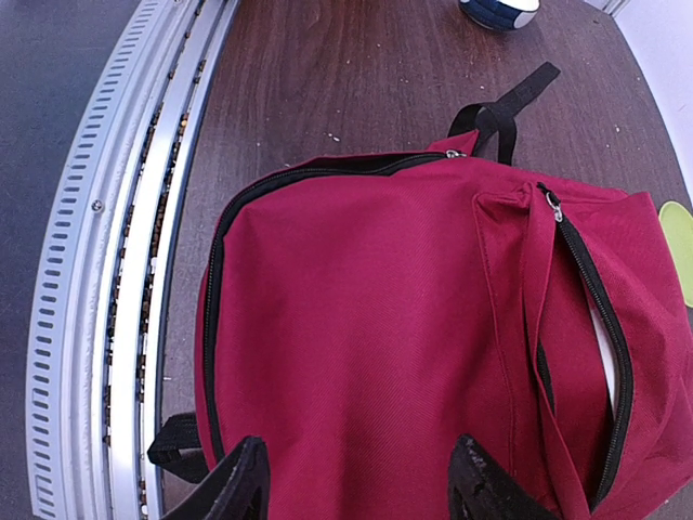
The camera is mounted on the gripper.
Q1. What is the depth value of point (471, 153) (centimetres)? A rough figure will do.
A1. 32

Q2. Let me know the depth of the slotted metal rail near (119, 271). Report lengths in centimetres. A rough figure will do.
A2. 26

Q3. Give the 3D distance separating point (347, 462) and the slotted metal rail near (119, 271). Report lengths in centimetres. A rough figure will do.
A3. 23

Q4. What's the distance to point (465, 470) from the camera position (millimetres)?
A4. 77

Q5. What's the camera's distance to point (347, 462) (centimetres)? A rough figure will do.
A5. 17

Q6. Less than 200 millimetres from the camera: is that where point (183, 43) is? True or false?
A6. false

